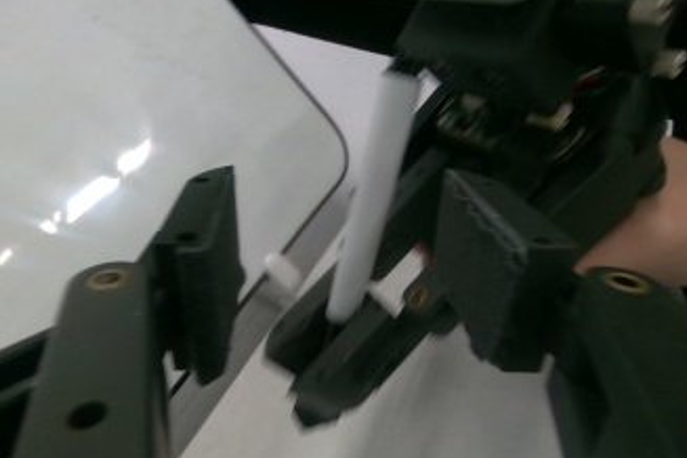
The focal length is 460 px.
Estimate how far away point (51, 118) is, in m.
0.20
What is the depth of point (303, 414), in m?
0.14
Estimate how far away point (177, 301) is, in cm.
8.3
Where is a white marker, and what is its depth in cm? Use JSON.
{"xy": [398, 85], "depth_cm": 11.8}
